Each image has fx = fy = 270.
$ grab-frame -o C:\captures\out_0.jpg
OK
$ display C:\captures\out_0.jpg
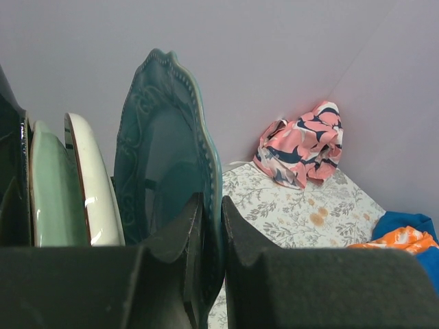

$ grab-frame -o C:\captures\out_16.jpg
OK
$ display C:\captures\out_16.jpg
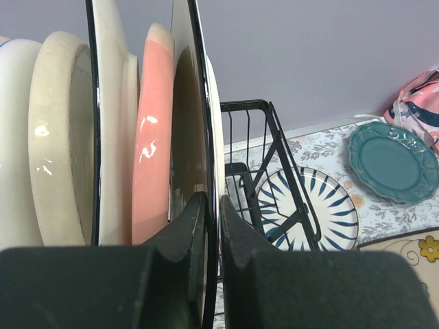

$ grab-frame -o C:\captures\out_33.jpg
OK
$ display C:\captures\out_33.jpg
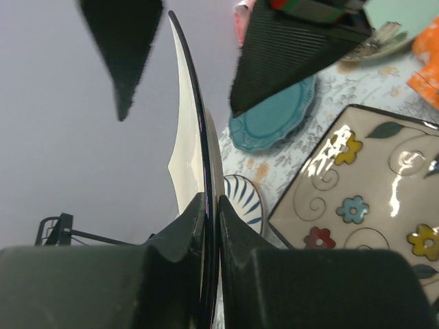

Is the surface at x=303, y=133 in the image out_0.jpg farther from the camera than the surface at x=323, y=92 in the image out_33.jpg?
Yep
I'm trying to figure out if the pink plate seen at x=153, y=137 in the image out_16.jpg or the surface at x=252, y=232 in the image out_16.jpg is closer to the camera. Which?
The surface at x=252, y=232 in the image out_16.jpg
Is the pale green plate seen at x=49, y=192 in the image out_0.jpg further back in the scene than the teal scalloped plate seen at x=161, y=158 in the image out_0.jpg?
Nope
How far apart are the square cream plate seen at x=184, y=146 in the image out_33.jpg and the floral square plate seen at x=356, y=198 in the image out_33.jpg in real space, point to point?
0.242 m
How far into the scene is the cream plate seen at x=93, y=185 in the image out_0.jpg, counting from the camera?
0.135 m
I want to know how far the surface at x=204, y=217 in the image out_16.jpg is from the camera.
0.118 m
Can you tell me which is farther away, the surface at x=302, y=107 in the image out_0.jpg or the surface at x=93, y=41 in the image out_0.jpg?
The surface at x=302, y=107 in the image out_0.jpg
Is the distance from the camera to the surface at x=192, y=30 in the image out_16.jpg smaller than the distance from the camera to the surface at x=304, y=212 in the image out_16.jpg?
Yep
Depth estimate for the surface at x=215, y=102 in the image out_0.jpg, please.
0.535 m
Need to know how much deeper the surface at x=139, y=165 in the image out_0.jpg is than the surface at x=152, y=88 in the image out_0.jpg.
0.043 m
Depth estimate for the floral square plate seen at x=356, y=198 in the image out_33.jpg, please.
0.324 m
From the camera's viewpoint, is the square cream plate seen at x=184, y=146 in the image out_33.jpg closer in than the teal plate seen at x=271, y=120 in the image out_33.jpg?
Yep
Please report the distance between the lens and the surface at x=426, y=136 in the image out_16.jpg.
0.613 m
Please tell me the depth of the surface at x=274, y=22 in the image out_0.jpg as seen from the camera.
0.476 m
